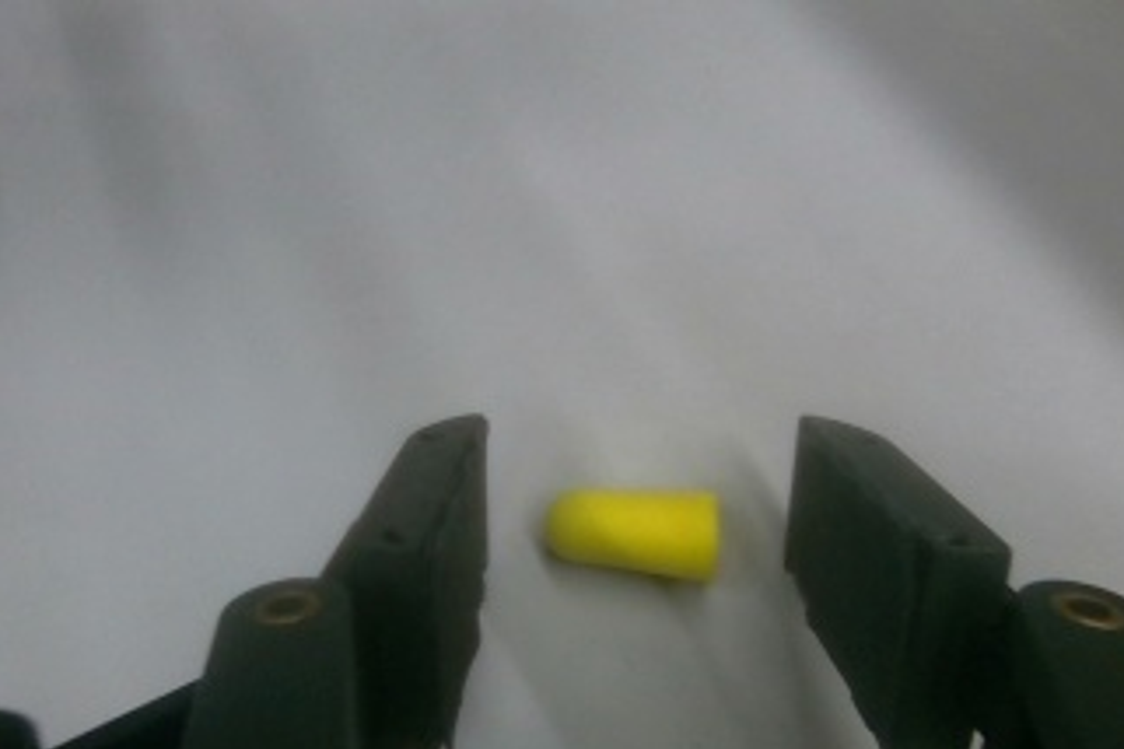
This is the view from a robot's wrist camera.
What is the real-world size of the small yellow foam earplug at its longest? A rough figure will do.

roughly 1 inch

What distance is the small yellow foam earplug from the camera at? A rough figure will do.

roughly 4 inches

